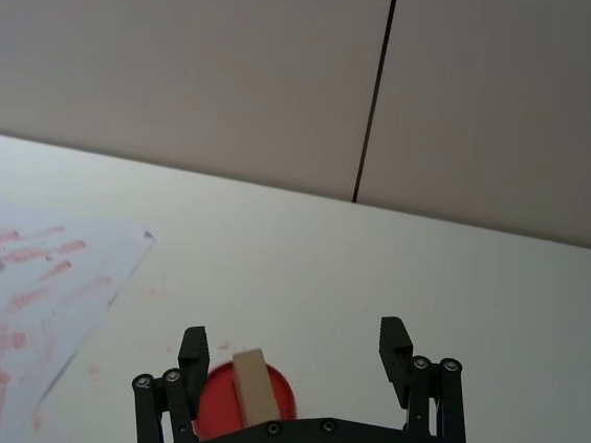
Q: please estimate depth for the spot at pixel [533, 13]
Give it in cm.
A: That's 31.0cm.
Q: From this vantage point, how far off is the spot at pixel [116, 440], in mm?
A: That's 246mm.
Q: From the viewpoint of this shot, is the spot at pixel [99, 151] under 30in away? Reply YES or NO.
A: YES.
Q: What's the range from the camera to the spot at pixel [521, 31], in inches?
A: Looks like 12.6in.
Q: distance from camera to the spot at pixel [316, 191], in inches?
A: The camera is 17.8in from the spot at pixel [316, 191].
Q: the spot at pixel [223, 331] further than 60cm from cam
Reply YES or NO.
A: NO.
